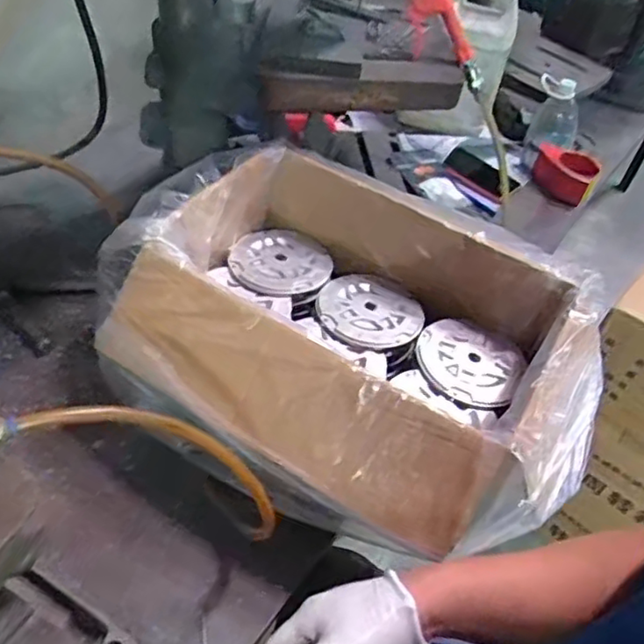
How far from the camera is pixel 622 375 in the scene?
1.05 metres

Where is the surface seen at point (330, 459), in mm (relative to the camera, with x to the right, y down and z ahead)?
(8, 129, 606)

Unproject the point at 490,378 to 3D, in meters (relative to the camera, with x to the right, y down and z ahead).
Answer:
(0.197, 0.066, 0.752)

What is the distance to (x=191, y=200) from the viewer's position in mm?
759

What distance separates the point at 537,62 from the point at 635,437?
828 mm

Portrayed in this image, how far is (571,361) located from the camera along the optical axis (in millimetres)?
660

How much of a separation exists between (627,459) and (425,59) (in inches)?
30.27

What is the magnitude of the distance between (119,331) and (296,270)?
254mm

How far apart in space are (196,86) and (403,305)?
16.46 inches

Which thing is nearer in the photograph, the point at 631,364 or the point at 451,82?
the point at 451,82

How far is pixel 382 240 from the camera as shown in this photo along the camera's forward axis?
0.83 metres

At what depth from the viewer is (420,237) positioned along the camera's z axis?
2.589 feet

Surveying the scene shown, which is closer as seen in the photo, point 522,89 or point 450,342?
point 450,342

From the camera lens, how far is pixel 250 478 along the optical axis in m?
0.52

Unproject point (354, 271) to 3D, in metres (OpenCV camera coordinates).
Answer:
(0.046, -0.070, 0.891)

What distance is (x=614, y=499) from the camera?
1.17 metres

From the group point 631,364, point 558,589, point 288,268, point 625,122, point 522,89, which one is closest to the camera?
point 558,589

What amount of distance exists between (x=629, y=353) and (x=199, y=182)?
72.0cm

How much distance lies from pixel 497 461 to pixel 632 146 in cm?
149.5

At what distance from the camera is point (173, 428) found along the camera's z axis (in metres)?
0.48

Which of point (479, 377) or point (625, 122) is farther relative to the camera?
point (625, 122)

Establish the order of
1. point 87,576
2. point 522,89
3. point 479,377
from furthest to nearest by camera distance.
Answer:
point 522,89 > point 479,377 > point 87,576

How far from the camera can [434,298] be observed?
0.86m
